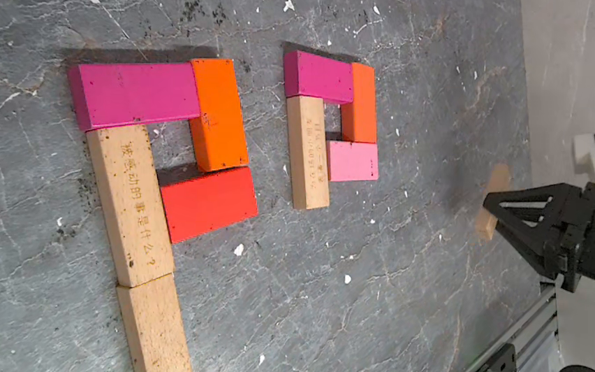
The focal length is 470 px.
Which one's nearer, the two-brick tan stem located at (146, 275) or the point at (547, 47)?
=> two-brick tan stem located at (146, 275)
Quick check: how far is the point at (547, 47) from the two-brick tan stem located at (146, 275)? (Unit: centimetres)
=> 71.4
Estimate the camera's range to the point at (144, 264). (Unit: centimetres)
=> 24.4
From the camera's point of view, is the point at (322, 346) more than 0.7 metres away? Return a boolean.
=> False
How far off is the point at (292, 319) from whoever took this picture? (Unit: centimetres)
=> 33.1
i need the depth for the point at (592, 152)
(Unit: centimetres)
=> 41.7
